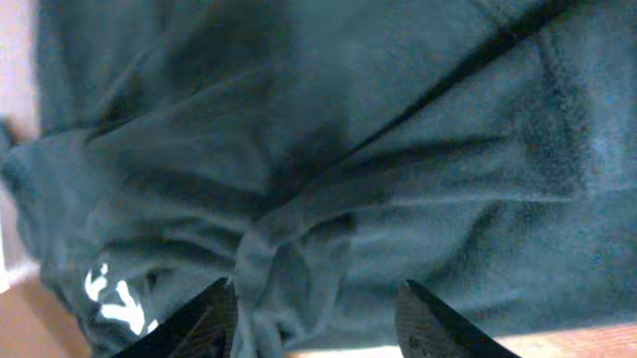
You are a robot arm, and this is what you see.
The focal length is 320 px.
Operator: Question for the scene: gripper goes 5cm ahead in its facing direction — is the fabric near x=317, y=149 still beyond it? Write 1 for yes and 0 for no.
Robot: 1
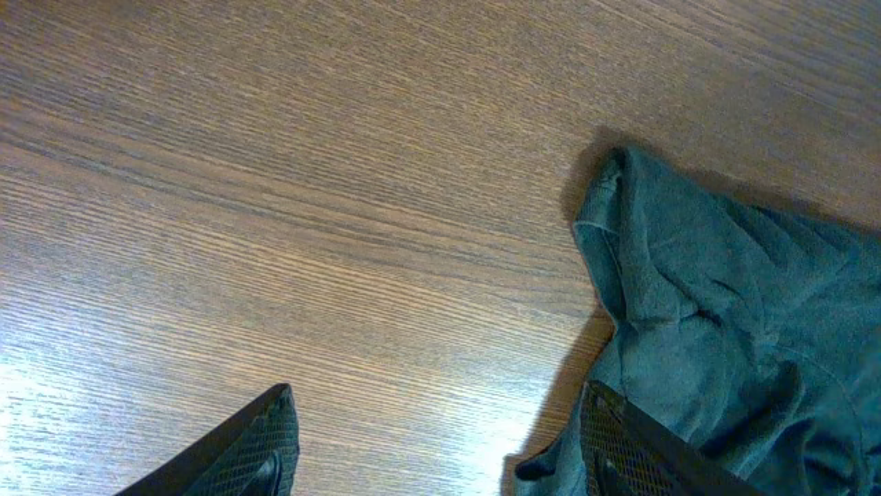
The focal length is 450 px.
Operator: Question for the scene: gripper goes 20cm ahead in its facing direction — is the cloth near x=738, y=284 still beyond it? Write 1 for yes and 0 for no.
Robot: 0
